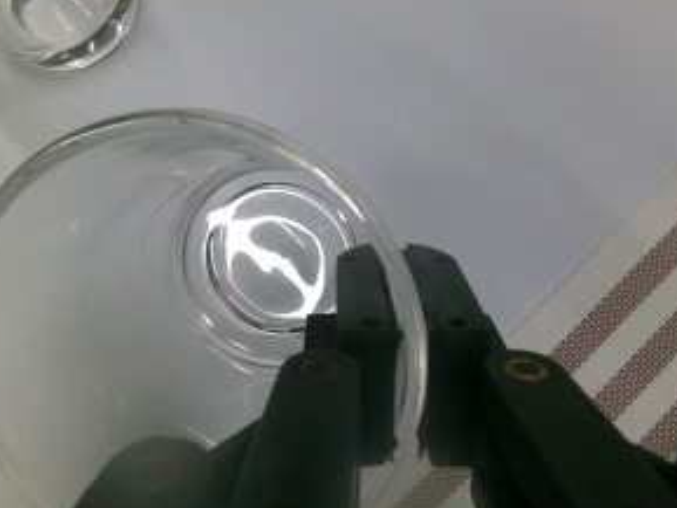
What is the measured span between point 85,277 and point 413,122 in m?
0.137

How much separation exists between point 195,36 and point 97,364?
0.466 feet

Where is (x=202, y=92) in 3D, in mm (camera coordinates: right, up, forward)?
(-58, 69, 217)

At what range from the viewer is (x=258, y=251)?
0.174 meters

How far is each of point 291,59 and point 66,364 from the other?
0.146 m

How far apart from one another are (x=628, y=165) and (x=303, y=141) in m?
0.133

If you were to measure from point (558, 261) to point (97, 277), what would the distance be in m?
0.170

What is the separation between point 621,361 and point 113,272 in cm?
18.9

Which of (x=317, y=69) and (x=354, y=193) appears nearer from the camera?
(x=354, y=193)

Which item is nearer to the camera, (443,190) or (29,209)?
(29,209)

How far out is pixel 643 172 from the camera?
0.203 m

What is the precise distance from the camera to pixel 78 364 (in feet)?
0.542

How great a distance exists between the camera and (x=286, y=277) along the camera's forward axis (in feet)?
0.569

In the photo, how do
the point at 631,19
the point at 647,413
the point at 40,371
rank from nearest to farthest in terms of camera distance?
1. the point at 40,371
2. the point at 647,413
3. the point at 631,19

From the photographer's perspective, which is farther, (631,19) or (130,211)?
(631,19)

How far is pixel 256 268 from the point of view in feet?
0.570

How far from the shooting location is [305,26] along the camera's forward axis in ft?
0.716

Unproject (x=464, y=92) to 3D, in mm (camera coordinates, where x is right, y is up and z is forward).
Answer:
(53, 67, 211)

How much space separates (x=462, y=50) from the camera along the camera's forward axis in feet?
0.700

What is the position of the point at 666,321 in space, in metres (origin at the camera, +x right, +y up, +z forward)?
(0.127, -0.026, 0.194)

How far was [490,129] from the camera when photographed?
20.8 cm

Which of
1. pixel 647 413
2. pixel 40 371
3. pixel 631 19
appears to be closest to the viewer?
pixel 40 371

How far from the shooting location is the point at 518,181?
20.5 centimetres
